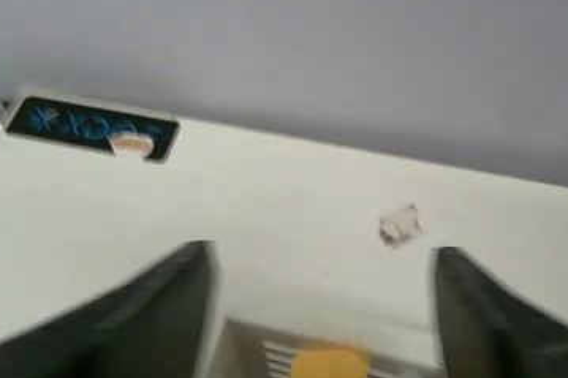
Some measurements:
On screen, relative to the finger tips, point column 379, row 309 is lower.
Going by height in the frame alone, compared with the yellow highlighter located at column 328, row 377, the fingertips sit higher.
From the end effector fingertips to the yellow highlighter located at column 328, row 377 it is 0.072 meters.
